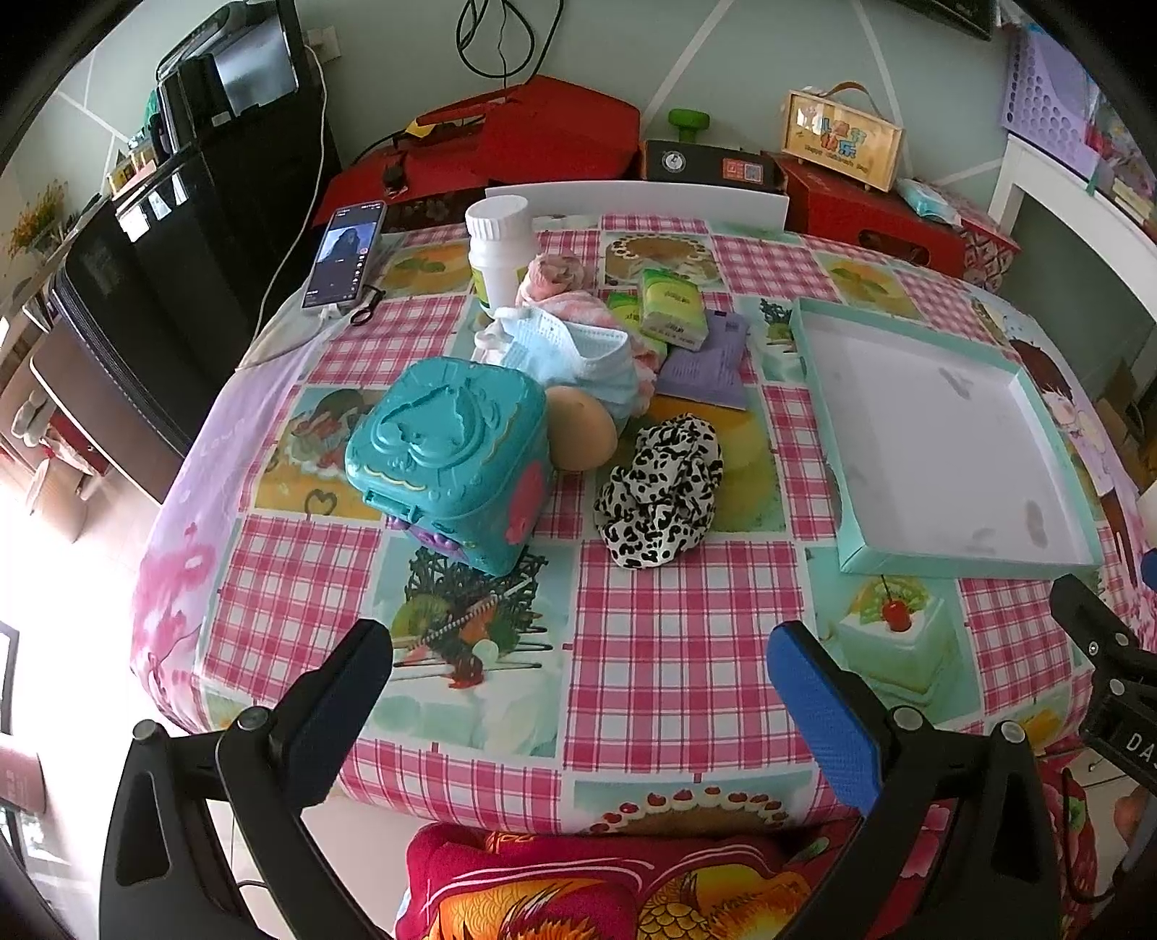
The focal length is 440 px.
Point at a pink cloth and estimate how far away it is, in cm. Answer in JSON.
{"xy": [559, 279], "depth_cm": 29.3}
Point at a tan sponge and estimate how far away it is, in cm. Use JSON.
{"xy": [581, 428], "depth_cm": 22.5}
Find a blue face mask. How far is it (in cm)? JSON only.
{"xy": [578, 355], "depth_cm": 20.0}
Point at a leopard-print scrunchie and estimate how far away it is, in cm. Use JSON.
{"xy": [660, 498], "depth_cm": 21.8}
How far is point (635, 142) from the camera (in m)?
0.446
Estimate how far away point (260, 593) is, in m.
0.229
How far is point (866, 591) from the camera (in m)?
0.209
